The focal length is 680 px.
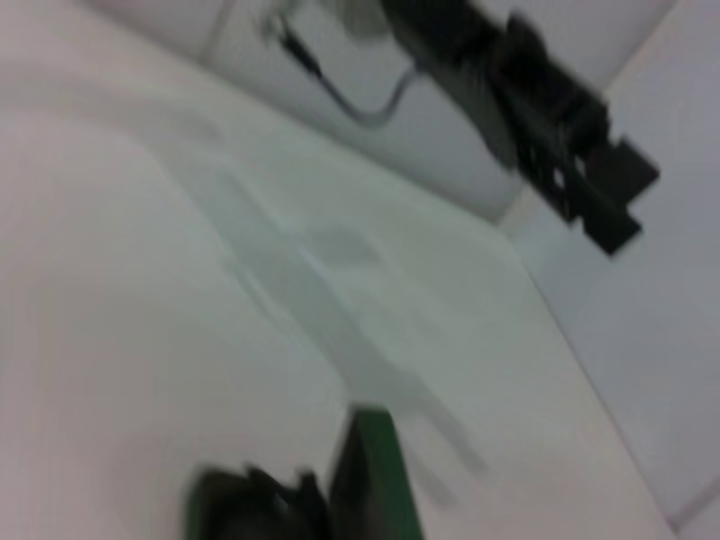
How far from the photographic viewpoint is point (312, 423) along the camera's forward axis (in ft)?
1.244

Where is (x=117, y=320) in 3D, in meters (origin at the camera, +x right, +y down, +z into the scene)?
(-0.130, 0.025, 0.356)

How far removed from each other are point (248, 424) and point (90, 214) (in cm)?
15.9

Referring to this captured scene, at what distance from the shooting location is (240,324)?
0.405 m

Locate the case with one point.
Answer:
(377,474)

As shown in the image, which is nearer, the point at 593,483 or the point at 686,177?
the point at 593,483

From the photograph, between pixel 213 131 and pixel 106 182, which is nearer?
pixel 106 182

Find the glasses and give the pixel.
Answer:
[249,500]

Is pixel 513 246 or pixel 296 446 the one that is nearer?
pixel 296 446

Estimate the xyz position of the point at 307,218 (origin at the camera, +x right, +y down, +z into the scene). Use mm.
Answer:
(-48, -43, 540)

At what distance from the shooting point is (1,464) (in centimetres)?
27.1

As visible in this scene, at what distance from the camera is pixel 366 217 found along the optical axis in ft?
1.965

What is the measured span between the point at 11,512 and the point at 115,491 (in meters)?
0.041

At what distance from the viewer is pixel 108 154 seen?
0.454 m

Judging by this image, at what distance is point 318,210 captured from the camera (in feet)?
1.835

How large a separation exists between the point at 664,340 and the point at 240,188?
352 mm

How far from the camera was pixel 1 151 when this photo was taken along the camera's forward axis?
39.7 centimetres

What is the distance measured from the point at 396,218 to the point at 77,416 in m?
0.382

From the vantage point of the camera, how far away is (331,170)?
628mm
